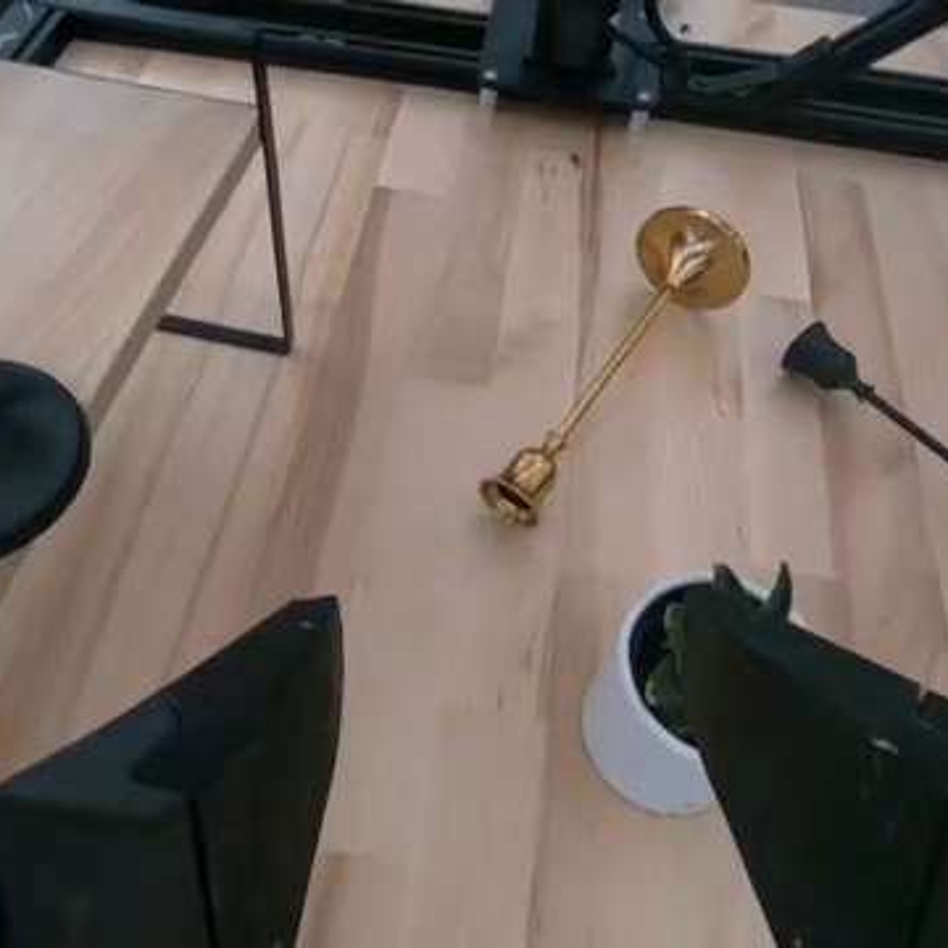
How far does the arm still need to advance before the fingertips are even with the white bowl near (657,709)?
0.159 metres
Looking at the image, is the white bowl near (657,709) situated on the gripper's left or right?
Right
